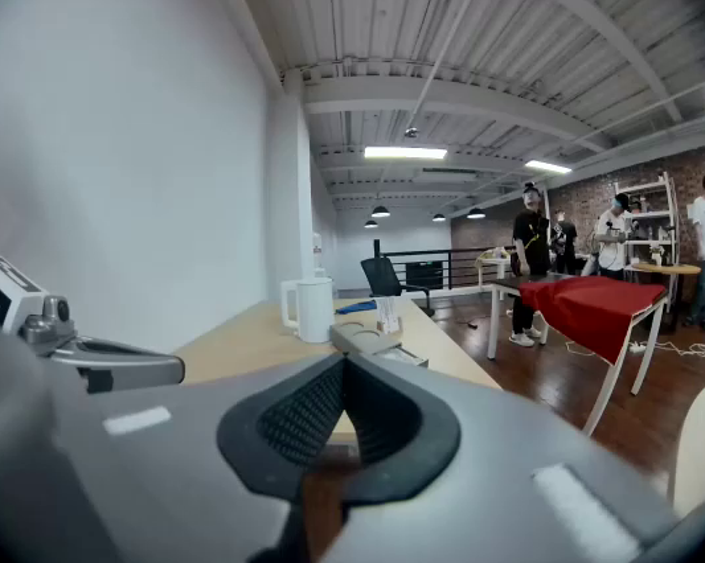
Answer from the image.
How far is the surface at x=361, y=200 from where the picture was taken in m?
=> About 4.85 m.
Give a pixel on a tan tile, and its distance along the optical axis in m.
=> I don't see the tan tile anywhere in the frame.
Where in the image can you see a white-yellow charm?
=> I don't see a white-yellow charm.
Of the surface at x=356, y=198 and the box at x=374, y=342, which is a longer way from the camera?
=> The farther one is the surface at x=356, y=198.
